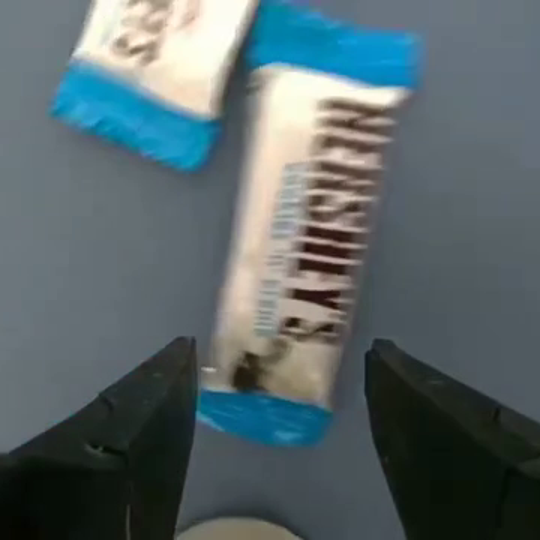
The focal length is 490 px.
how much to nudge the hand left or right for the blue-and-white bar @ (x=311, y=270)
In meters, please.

0.005 m to the right

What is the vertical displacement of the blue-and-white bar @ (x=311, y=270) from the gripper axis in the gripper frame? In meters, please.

0.020 m up

